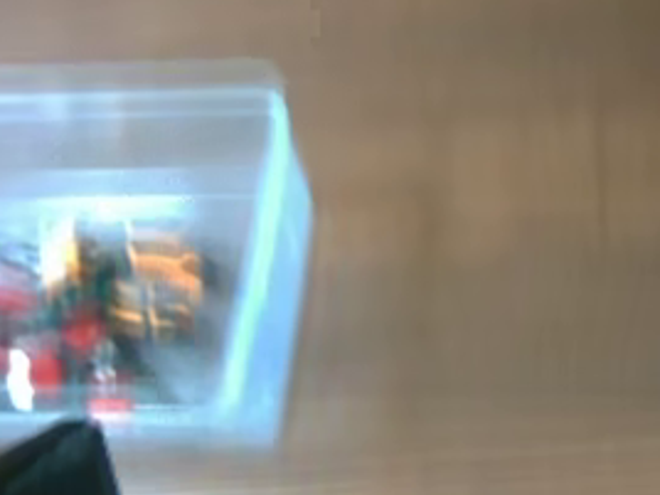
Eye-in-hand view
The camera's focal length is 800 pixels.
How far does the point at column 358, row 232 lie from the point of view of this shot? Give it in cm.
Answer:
50.5 cm
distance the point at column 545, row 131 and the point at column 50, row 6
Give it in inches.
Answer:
16.0 in
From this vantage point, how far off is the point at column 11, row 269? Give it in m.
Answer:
0.555 m
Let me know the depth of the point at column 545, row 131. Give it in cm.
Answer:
50.4 cm
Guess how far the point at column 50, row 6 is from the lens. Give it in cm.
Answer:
66.8 cm
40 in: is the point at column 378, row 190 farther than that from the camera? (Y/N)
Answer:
N
